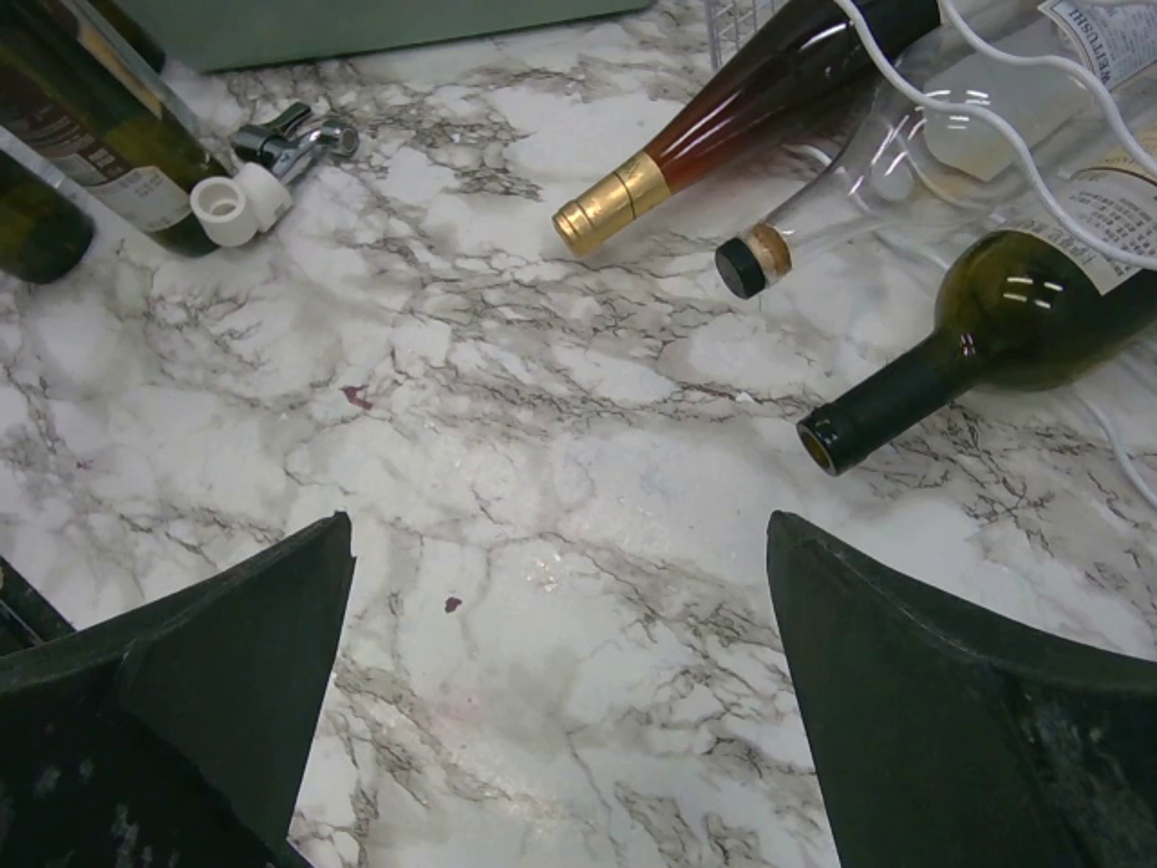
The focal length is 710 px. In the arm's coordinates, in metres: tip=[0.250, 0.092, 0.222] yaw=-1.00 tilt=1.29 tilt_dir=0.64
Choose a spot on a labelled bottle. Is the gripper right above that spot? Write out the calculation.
Labelled bottle: at (65, 107)
Going straight down, the gripper lands at: (677, 650)
Gap right in the image ≈ -0.308 m
Gap up in the image ≈ 0.290 m
Image right, in the arm's axes = (cos(yaw), sin(yaw)) = (cos(-1.00), sin(-1.00)) = (0.540, -0.841)
Image up, in the arm's axes = (-sin(yaw), cos(yaw)) = (0.841, 0.540)
Move = gap right · image right + gap up · image up = -0.308 · (0.540, -0.841) + 0.290 · (0.841, 0.540) = (0.078, 0.416) m
Goal = tip + move = (0.250, 0.092) + (0.078, 0.416) = (0.328, 0.508) m
Distance to move = √(0.078² + 0.416²) = 0.423 m
Lined up (within 0.02 m)? 0.423 ≥ 0.02, so no
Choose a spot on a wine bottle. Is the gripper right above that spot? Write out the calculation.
Wine bottle: at (1034, 308)
Going straight down, the gripper lands at: (677, 650)
Gap right in the image ≈ 0.161 m
Gap up in the image ≈ 0.118 m
Image right, in the arm's axes = (cos(yaw), sin(yaw)) = (cos(-1.00), sin(-1.00)) = (0.540, -0.841)
Image up, in the arm's axes = (-sin(yaw), cos(yaw)) = (0.841, 0.540)
Move = gap right · image right + gap up · image up = 0.161 · (0.540, -0.841) + 0.118 · (0.841, 0.540) = (0.186, -0.072) m
Goal = tip + move = (0.250, 0.092) + (0.186, -0.072) = (0.436, 0.020) m
Distance to move = √(0.186² + (-0.072)²) = 0.199 m
Lined up (within 0.02 m)? 0.199 ≥ 0.02, so no
